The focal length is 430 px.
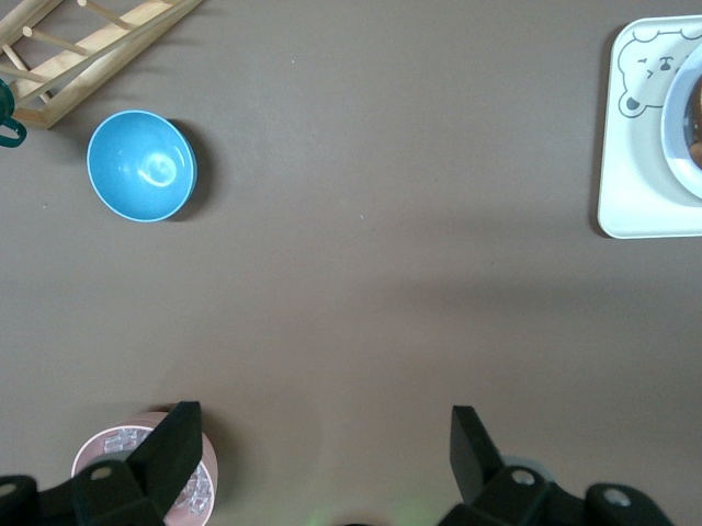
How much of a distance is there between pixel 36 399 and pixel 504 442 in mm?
719

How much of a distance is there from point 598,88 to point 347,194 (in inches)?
13.60

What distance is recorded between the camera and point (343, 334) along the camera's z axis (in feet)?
2.01

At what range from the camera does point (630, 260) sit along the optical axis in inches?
22.76

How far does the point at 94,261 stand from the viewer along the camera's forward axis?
0.60 meters

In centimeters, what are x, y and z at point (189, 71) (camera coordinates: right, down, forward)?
(-21.1, -25.1, 54.0)

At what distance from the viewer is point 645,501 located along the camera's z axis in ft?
0.32

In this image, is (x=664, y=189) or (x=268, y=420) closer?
(x=664, y=189)

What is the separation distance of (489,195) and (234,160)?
343mm

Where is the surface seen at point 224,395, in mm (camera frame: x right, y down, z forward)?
(-196, 192, 639)

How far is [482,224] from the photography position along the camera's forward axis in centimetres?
57.3

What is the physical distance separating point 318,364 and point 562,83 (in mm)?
497

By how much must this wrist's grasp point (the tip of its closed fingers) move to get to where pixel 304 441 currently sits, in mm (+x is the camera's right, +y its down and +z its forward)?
(-66, 204, 487)

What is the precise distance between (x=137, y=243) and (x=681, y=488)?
2.917ft

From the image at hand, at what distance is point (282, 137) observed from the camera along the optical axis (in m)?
0.56

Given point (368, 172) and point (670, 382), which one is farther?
point (670, 382)

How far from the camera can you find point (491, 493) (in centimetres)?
9.9

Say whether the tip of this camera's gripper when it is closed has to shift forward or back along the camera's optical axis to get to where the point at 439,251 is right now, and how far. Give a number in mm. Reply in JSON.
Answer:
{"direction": "forward", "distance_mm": 419}

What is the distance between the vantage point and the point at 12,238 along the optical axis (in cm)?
59.4

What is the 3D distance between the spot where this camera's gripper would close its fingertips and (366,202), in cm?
43.4

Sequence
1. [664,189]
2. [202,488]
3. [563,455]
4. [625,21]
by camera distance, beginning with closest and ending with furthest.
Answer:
[625,21] < [664,189] < [202,488] < [563,455]

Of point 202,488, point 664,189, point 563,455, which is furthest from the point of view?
point 563,455

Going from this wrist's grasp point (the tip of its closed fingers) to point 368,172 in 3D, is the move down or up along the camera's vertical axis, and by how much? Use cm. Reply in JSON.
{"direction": "up", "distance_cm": 18.8}

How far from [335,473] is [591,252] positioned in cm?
50.1

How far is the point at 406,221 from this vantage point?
576 mm

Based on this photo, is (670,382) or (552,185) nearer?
(552,185)

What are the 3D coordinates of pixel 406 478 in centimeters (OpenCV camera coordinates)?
(8.1, 32.9, 66.1)
